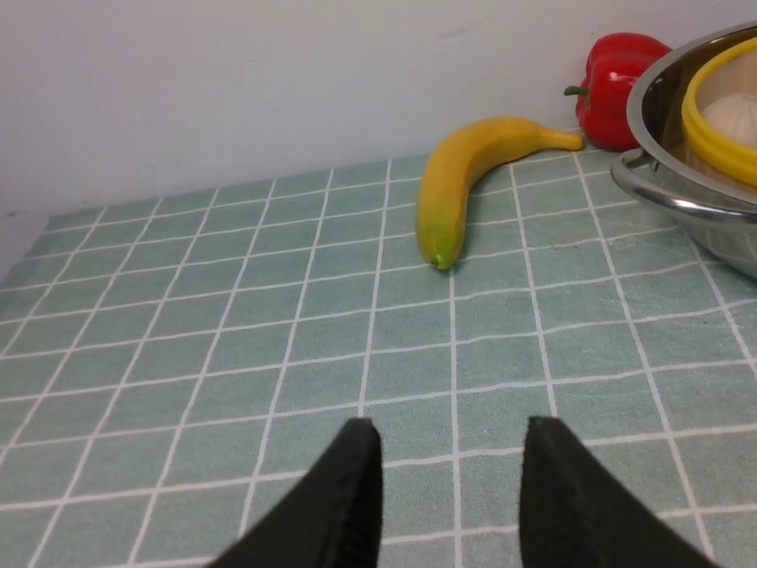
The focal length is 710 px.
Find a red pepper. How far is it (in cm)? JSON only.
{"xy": [628, 52], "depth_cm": 48.2}
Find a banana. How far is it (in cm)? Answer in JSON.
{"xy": [494, 140], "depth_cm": 50.1}
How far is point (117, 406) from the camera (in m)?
0.374
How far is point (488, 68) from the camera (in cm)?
52.0
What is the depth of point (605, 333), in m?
0.362
